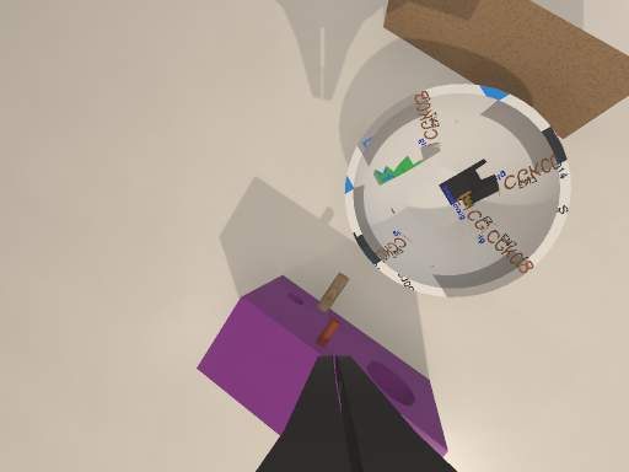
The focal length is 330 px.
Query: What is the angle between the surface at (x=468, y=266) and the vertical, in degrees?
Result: roughly 34°
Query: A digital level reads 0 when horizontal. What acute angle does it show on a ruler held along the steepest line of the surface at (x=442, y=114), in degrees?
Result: roughly 59°
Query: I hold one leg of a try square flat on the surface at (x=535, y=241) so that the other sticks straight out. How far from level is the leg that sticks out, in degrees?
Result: roughly 18°
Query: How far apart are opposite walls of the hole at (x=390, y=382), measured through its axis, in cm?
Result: roughly 3.3cm
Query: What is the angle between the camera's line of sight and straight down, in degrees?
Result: roughly 13°
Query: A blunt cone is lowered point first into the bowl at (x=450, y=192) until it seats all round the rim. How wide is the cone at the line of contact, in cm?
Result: roughly 10.2cm
